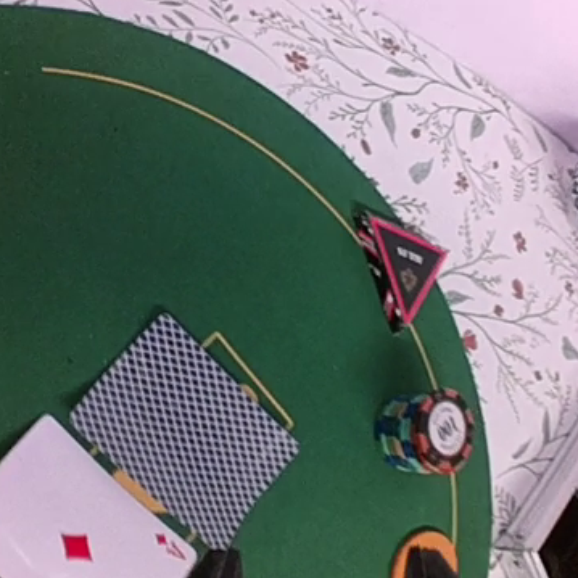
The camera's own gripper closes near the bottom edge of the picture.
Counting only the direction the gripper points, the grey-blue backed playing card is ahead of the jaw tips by 4.4 inches.
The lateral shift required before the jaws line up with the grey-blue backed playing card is 2.5 inches left.
